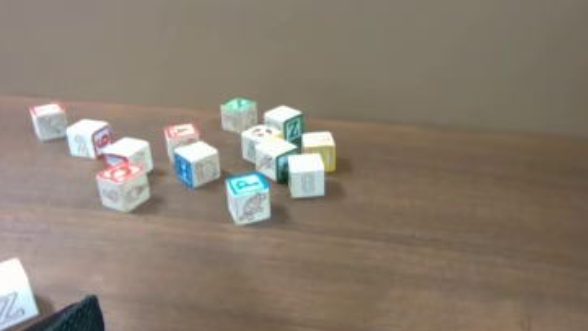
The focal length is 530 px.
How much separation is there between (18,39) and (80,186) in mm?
304

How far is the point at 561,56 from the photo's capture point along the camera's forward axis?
1.800 ft

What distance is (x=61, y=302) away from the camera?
0.376m

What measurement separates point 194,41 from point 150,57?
64 millimetres

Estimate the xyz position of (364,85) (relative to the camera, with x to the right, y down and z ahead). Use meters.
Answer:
(0.085, -0.095, 0.621)

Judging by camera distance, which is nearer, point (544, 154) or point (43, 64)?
point (544, 154)

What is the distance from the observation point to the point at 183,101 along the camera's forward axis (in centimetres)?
69.0

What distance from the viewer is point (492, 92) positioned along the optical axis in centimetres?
58.7

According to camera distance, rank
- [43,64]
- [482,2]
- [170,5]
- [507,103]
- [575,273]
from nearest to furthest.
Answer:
[575,273] < [482,2] < [507,103] < [170,5] < [43,64]

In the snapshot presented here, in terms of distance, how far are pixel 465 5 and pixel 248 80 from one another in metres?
0.272

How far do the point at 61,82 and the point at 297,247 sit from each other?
1.501 feet

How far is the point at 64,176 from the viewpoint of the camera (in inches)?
20.54

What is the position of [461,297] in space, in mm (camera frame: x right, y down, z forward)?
(117, 92, 361)

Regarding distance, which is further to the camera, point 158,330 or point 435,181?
point 435,181

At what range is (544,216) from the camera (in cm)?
44.2

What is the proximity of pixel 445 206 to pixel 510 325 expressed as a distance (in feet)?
0.466

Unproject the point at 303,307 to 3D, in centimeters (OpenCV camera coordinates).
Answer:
(0.8, 9.4, 36.0)

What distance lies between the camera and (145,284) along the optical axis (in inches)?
15.17

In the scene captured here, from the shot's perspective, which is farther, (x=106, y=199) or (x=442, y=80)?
(x=442, y=80)

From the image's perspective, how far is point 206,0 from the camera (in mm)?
616

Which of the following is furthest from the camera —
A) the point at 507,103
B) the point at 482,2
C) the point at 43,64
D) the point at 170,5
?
the point at 43,64

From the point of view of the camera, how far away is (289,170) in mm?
482

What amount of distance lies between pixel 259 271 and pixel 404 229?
4.88 inches
